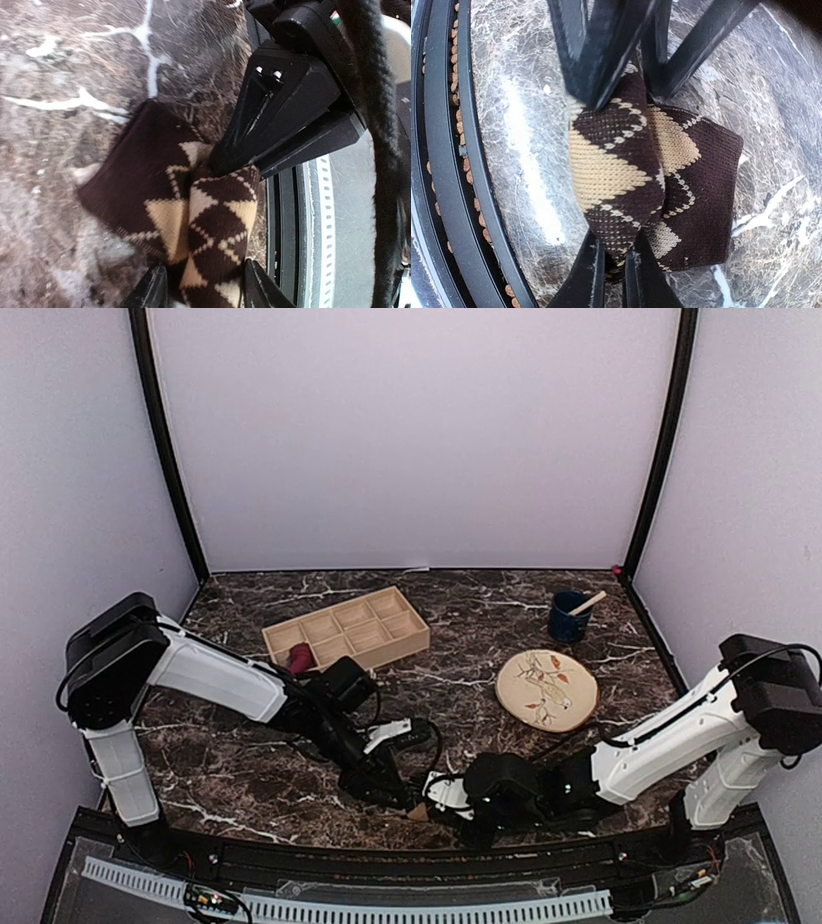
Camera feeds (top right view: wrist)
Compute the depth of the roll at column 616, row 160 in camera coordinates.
6.6 centimeters.

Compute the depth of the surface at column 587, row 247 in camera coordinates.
6.1 centimeters.

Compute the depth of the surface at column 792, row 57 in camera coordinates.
12.0 centimeters.

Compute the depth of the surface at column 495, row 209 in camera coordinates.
9.9 centimeters.

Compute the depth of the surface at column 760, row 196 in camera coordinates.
10.5 centimeters.

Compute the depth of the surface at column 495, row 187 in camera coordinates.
10.0 centimeters.

